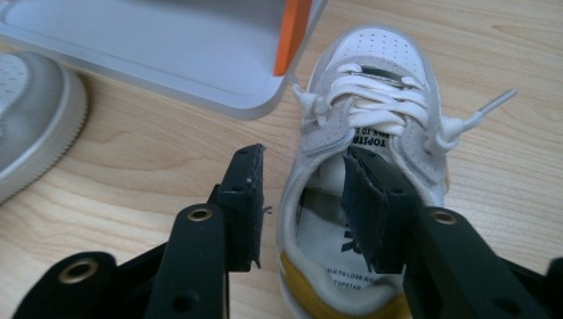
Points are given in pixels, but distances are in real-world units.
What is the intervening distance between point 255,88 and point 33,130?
12.7 centimetres

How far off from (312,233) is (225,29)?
0.157 metres

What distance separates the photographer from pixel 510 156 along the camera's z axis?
161 millimetres

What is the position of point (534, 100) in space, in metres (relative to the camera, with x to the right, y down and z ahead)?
(0.153, -0.036, 0.173)

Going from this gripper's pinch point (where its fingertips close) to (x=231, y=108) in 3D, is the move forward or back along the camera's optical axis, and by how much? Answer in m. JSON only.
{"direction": "forward", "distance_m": 0.063}

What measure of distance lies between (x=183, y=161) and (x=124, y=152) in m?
0.040

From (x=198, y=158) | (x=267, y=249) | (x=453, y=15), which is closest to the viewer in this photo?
(x=267, y=249)

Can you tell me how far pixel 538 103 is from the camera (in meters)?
0.172

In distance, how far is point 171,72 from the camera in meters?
0.190

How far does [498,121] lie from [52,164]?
0.886 feet

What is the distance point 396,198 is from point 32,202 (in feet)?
0.667

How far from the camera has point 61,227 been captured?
163mm

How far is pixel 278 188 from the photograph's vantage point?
16.3 cm

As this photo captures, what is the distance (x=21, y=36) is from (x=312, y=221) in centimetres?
25.6

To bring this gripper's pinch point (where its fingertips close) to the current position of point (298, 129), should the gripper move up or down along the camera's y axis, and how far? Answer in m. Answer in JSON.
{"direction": "up", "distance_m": 0.025}

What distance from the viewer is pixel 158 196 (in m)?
0.166

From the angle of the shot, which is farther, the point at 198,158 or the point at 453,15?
the point at 453,15

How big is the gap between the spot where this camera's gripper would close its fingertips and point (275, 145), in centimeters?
6.4

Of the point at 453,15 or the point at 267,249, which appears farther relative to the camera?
the point at 453,15

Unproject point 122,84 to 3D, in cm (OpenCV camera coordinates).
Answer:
(-11.1, -5.2, 20.1)

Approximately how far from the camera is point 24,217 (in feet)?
0.549

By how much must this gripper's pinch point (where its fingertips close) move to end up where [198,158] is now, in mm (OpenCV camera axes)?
(-58, -7, 61)

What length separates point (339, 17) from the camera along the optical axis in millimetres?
211

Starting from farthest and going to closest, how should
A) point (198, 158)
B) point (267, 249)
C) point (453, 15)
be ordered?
point (453, 15)
point (198, 158)
point (267, 249)

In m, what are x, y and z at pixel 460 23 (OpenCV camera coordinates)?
(0.126, -0.095, 0.201)

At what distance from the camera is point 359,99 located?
111mm

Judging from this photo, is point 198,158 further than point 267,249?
Yes
